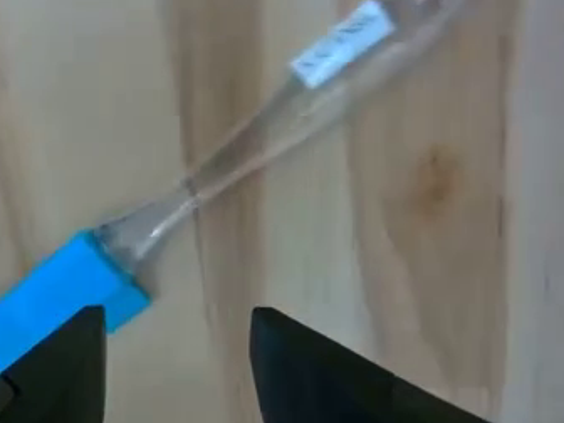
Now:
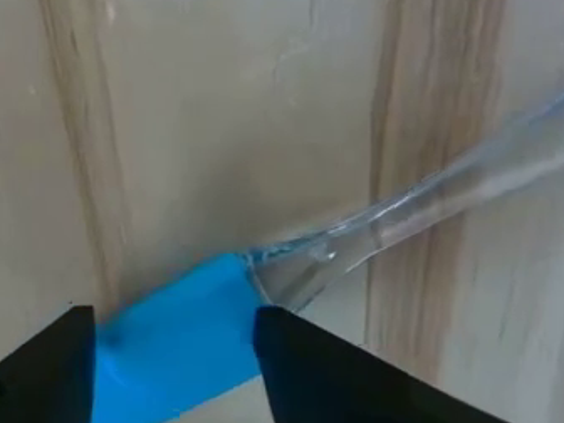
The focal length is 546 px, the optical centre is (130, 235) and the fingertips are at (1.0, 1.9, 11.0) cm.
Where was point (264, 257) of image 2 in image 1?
[111, 227]
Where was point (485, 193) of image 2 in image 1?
[267, 155]
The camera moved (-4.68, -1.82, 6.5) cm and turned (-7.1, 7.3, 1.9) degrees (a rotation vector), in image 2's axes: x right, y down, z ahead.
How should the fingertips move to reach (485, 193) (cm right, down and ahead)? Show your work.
Same point in image 1: (267, 155)
Lens distortion: small
Without the rotation = (267, 155) rotated by (7.1, -7.3, -1.9) degrees = (194, 83)
Shift in x = 194 - 485 = -291 px
Pixels from centre = 194 - 130 = 64 px
Depth = (focal length · move right - pixels from centre · move ahead) / shift = (546 · (-4.68) - 64 · 6.5) / (-291) = (-2555.28 - 416) / (-291) = -2971.28 / (-291) = 10.2 cm
Right of the camera = (x - centre x) · depth / focal length = (485 - 130) · 10.2 / 546 = 6.6 cm
Down from the camera = (y - centre y) · depth / focal length = (193 - 235) · 10.2 / 546 = -0.8 cm
Offset = (right, down, depth) - fingertips = (6.6, -0.8, 10.2) - (1.0, 1.9, 11.0) = (5.6, -2.7, -0.8) cm
Would the fingertips close on that exact spot? no
